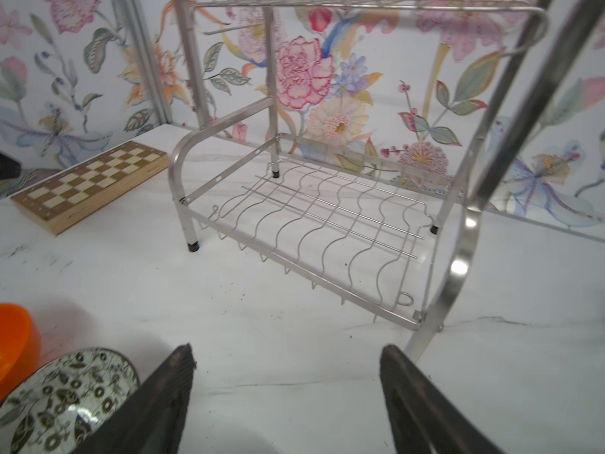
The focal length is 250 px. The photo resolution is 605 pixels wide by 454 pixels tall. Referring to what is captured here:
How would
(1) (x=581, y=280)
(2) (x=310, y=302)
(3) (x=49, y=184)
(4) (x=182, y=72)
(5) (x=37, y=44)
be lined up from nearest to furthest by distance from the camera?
(2) (x=310, y=302) < (1) (x=581, y=280) < (3) (x=49, y=184) < (5) (x=37, y=44) < (4) (x=182, y=72)

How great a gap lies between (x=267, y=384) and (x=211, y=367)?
0.204 feet

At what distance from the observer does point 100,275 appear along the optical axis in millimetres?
335

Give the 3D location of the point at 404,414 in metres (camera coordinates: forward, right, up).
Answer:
(0.079, 0.030, -0.051)

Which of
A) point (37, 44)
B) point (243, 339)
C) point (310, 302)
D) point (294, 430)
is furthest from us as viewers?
point (37, 44)

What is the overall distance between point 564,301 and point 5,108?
975mm

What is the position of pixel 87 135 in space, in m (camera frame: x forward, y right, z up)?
(0.592, -0.541, 0.214)

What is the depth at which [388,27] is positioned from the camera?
0.43m

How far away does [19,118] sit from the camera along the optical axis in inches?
18.65

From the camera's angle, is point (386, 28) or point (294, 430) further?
point (386, 28)

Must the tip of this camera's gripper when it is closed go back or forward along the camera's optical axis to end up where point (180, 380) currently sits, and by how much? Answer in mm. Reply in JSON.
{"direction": "back", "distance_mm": 17}

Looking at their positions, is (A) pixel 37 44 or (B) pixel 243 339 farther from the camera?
(A) pixel 37 44

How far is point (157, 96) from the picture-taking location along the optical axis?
70.5 centimetres

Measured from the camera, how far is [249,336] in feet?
0.96

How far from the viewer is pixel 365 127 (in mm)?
534

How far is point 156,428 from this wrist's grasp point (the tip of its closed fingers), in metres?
0.04

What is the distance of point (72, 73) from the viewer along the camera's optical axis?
52.7 centimetres

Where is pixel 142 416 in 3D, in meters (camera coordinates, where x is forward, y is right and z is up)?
(0.061, -0.039, -0.043)

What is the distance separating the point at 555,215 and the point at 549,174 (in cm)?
7.2

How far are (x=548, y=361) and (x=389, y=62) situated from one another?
45.2 centimetres

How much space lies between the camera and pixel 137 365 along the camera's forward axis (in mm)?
263

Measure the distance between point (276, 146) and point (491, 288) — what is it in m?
0.39

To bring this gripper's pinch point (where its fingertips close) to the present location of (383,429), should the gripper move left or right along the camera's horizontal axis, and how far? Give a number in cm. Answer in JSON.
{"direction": "right", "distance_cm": 7.9}

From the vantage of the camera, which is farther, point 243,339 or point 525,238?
point 525,238

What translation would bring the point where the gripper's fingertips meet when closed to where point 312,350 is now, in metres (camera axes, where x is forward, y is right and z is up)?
(0.189, 0.016, -0.079)

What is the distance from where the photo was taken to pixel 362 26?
1.459 feet

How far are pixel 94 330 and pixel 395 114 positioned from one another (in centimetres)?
57.1
